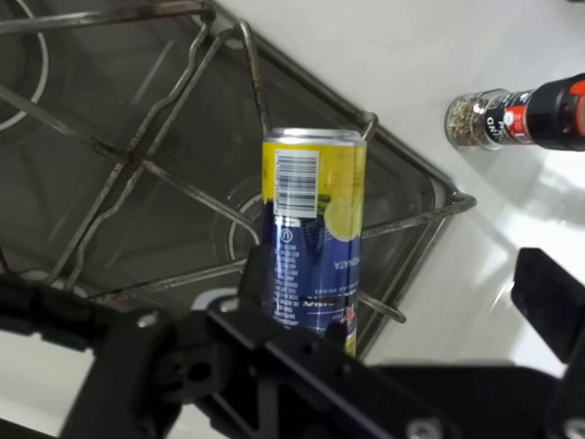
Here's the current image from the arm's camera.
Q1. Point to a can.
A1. [313, 201]

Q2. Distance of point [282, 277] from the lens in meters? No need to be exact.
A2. 0.24 metres.

